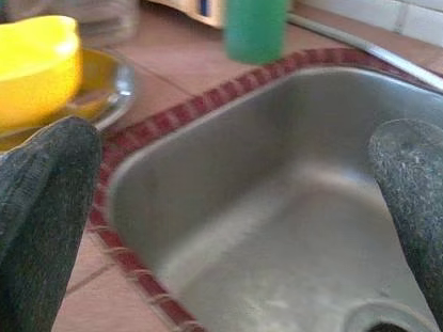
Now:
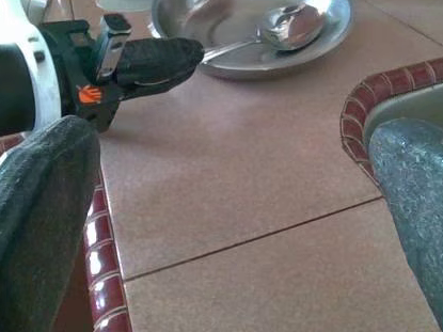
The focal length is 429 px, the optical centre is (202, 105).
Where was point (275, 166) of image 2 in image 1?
hidden
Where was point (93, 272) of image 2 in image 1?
out of view
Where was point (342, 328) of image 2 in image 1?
out of view
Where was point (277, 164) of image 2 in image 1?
hidden
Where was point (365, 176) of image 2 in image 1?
[99, 246]
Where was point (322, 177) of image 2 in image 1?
hidden
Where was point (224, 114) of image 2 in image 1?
out of view
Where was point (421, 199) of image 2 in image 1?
on the gripper
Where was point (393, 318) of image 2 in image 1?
out of view
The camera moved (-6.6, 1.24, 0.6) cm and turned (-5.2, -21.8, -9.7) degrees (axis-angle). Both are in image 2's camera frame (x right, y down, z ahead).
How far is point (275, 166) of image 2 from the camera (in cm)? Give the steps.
Same point in image 1: hidden, so can't triangulate
Depth ≈ 25.1 cm
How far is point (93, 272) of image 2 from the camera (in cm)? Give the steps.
Same point in image 1: out of view, so can't triangulate
Depth ≈ 20.7 cm
